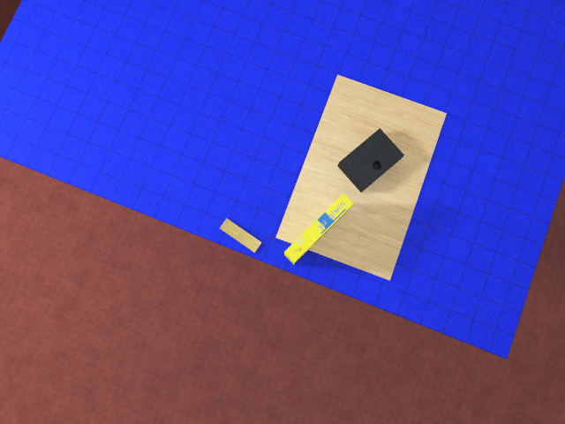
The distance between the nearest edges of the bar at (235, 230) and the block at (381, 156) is 9.4 in.
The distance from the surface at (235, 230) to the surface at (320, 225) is 8.3 in.
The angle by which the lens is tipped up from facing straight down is 8°.
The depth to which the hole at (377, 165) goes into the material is 1.0 in.
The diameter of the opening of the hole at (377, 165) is 0.8 in.
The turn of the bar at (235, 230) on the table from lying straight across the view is 35°.
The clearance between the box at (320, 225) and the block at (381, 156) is 2.2 in.
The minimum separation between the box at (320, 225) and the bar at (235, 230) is 2.2 in.
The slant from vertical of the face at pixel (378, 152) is 90°.
